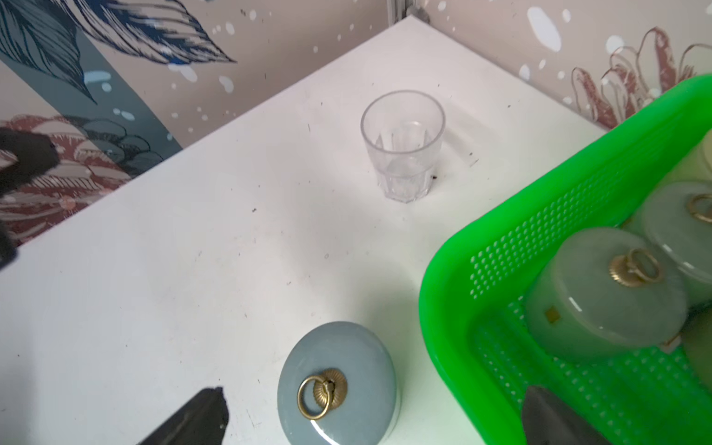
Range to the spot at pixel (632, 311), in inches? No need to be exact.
Roughly 8 in from the viewpoint.
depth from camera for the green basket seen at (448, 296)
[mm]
Roughly 223 mm from the viewpoint.
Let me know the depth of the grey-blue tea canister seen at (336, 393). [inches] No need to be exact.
The depth is 8 in.
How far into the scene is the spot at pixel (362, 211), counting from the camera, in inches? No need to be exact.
Looks like 15 in.
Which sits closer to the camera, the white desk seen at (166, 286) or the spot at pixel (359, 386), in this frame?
The spot at pixel (359, 386), it seems.
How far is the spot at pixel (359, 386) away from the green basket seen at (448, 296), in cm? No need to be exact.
8 cm
